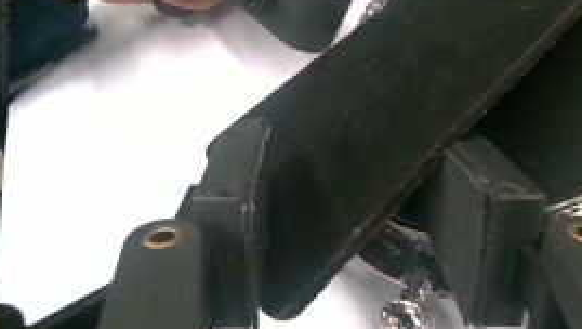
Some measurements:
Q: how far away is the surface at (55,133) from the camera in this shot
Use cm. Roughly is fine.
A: About 23 centimeters.
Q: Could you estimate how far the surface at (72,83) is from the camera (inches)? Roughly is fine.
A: About 10 inches.
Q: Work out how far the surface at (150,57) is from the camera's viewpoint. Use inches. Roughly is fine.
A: About 9 inches.
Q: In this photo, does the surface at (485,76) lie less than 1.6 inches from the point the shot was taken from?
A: No.
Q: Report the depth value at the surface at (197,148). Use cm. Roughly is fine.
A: About 18 centimeters.
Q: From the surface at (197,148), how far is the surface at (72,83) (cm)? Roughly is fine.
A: About 11 centimeters.
